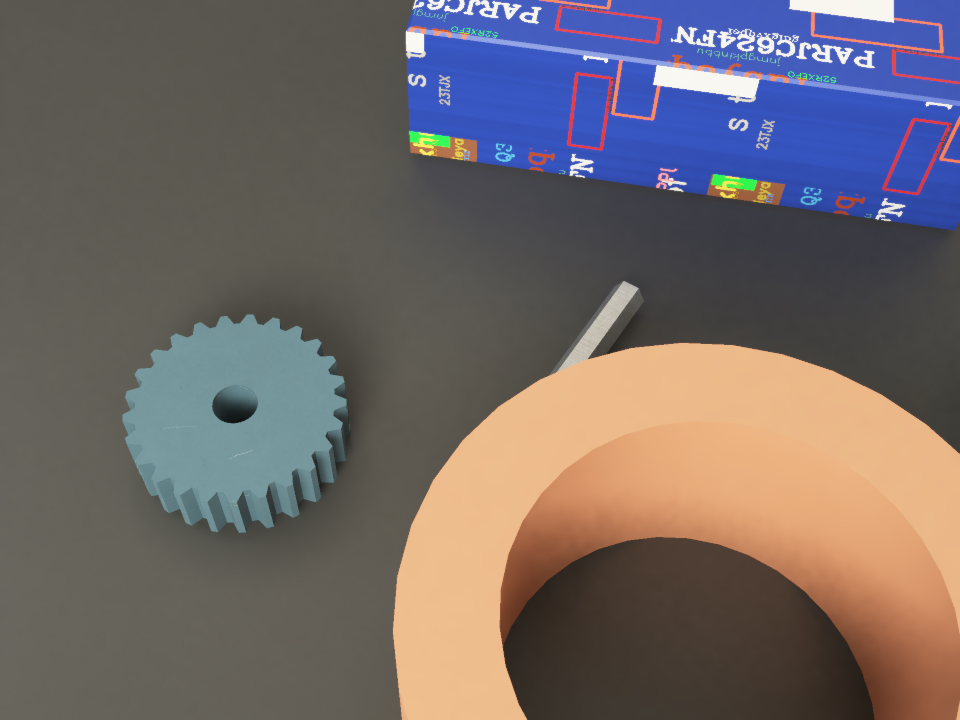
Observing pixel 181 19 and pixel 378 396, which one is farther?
pixel 181 19

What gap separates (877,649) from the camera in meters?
0.237

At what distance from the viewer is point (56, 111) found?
1.082 ft

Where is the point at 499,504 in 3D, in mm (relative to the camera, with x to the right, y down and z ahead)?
(3, 25, 212)

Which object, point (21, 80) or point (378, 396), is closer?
point (378, 396)

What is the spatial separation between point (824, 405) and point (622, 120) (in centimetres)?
10.5

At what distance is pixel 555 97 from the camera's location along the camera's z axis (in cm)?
29.8

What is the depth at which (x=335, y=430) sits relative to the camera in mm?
259

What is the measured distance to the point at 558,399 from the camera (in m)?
0.224

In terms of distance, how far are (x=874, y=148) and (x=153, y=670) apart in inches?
7.98

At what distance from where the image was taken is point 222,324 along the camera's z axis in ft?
0.899

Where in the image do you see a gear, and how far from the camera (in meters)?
[247, 452], 0.256 meters

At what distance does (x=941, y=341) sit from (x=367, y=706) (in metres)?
0.161

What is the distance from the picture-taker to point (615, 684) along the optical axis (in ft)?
0.799

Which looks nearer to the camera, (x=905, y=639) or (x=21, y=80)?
(x=905, y=639)

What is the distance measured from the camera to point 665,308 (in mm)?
296

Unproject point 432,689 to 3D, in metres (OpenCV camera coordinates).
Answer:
(-0.008, 0.052, 0.193)

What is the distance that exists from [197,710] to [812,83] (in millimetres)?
192
